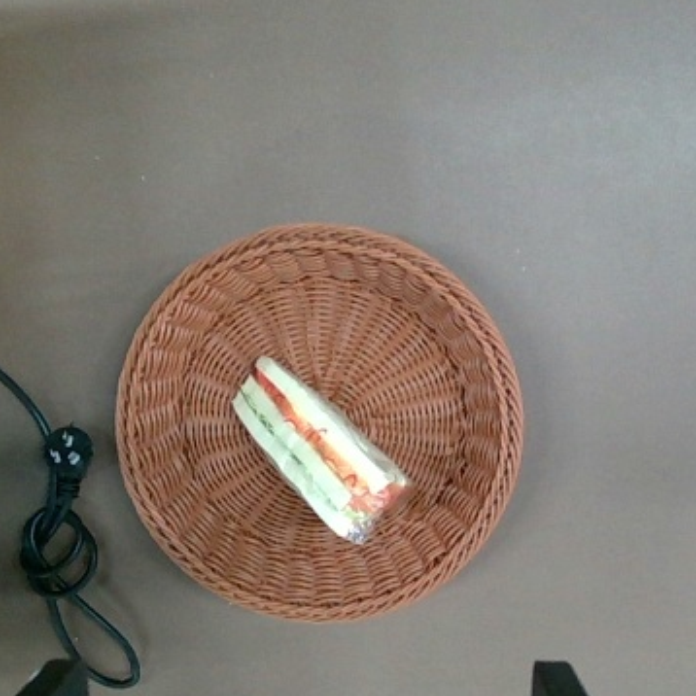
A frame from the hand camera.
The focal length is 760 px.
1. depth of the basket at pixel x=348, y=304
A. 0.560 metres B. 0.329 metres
A
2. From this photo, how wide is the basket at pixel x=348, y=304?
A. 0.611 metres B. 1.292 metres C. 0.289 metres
C
